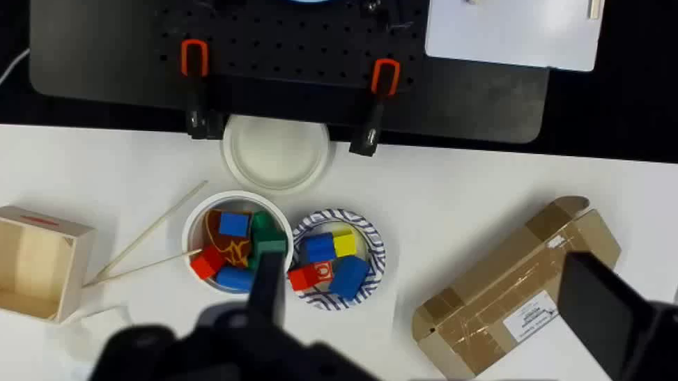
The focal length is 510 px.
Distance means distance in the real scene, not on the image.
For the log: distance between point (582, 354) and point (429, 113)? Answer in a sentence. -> Measured in 3D, the distance from point (582, 354) to point (429, 113) is 47.2 centimeters.
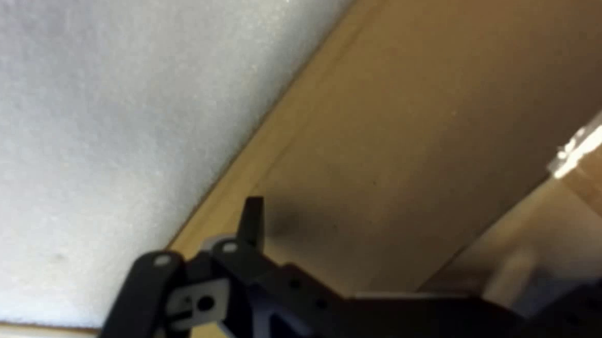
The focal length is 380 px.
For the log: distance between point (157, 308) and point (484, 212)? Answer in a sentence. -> Measured in 3D, the distance from point (157, 308) to point (484, 212) is 9.8 centimeters.
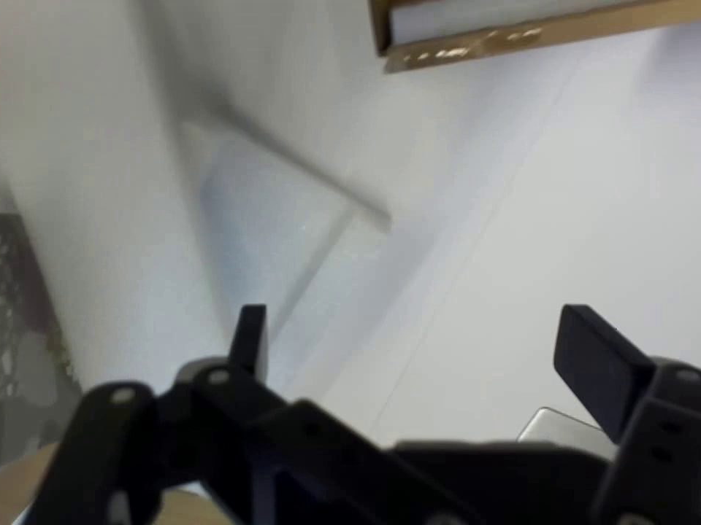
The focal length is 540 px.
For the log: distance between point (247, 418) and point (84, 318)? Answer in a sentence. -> Measured in 3D, the distance from point (247, 418) to point (84, 318) is 26.5 centimeters.
